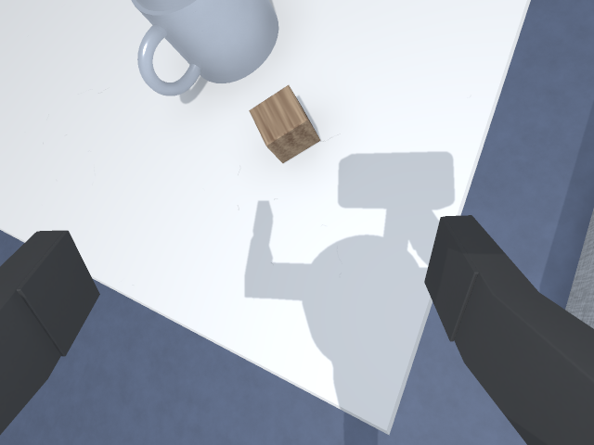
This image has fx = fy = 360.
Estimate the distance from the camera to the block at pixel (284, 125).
The estimated depth of the block at pixel (284, 125) from the camera is 234 millimetres.
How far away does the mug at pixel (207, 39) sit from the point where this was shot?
The distance between the lens and the mug at pixel (207, 39) is 255 millimetres.
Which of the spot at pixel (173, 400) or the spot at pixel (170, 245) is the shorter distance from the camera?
From the camera's viewpoint, the closer of the spot at pixel (173, 400) and the spot at pixel (170, 245) is the spot at pixel (170, 245).
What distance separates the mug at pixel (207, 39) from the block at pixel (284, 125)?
A straight line from the mug at pixel (207, 39) to the block at pixel (284, 125) would be 89 millimetres long.
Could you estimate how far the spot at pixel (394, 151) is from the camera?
The image puts the spot at pixel (394, 151) at a depth of 238 millimetres.
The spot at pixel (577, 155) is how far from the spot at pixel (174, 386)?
Measured point to point, the spot at pixel (174, 386) and the spot at pixel (577, 155) are 1398 millimetres apart.
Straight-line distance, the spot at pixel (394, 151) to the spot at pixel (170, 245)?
The direct distance between the spot at pixel (394, 151) and the spot at pixel (170, 245) works out to 180 millimetres.
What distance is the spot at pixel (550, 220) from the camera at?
The z-distance from the camera to the spot at pixel (550, 220) is 963 millimetres.
